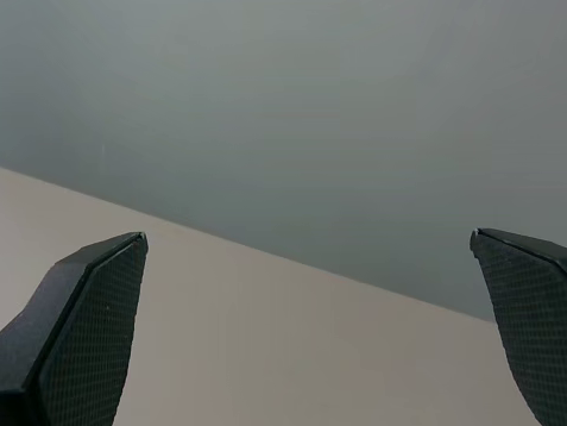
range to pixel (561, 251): 3.3 in
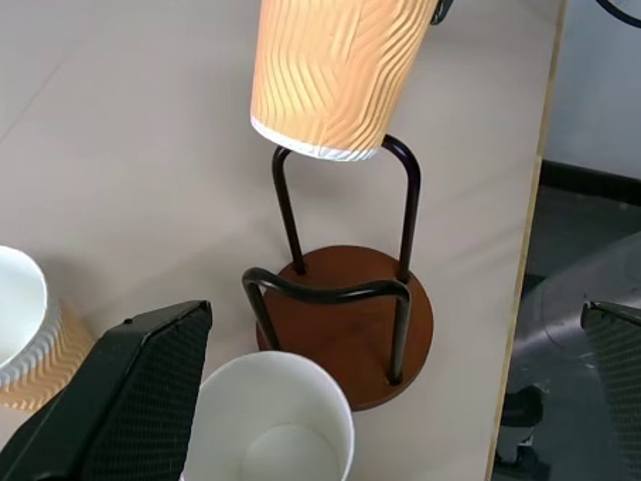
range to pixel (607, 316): 3.8 in
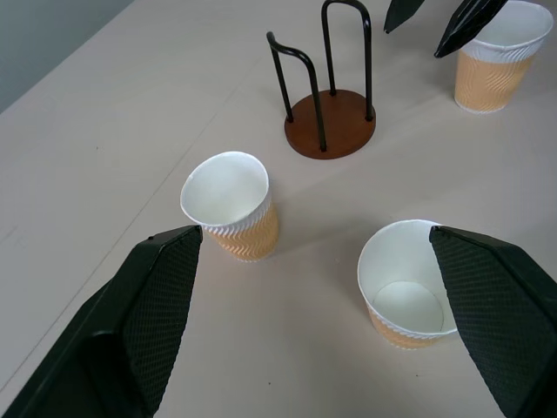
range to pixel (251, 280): 12.8 in
